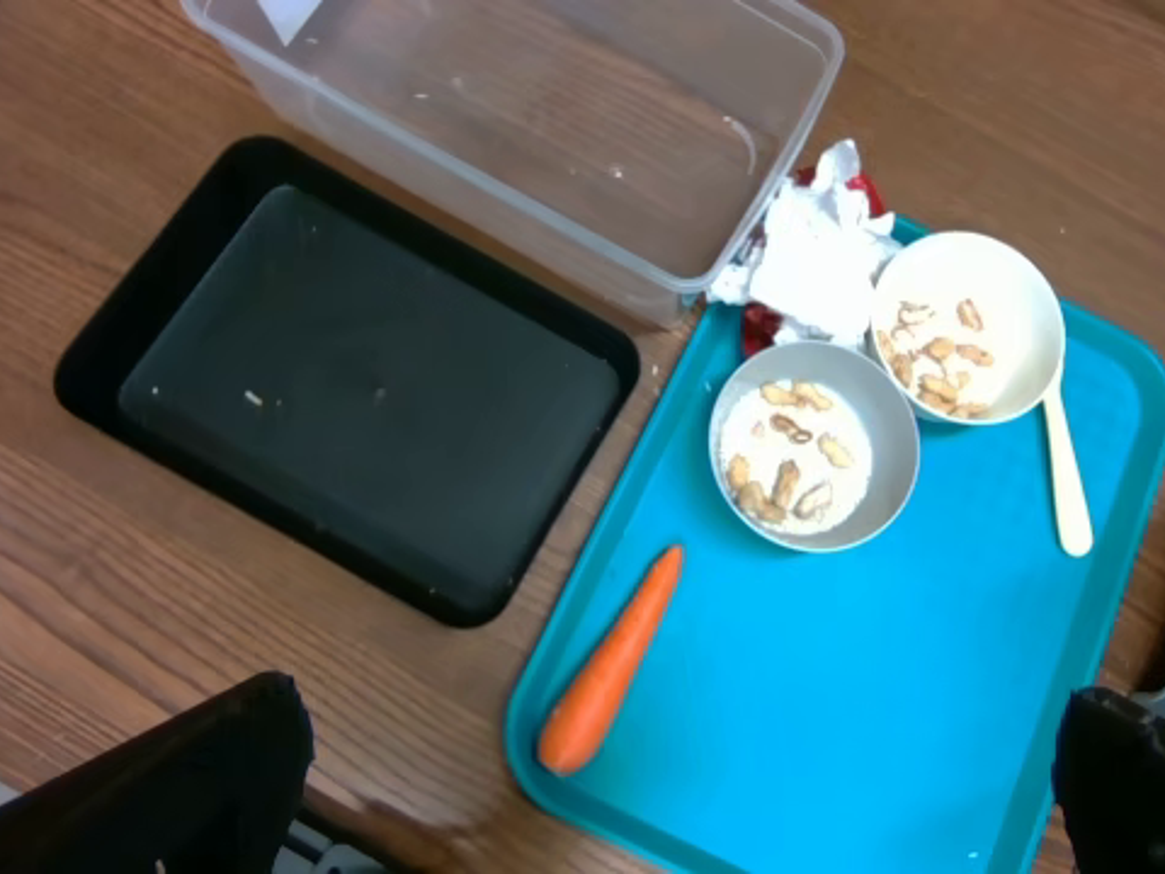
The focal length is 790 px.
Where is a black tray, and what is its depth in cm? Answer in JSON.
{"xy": [319, 355], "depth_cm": 46.4}
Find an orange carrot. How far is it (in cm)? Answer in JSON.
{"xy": [588, 707], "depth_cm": 41.9}
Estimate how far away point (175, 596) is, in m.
0.431
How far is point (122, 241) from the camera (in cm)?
46.6
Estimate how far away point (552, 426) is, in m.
0.471
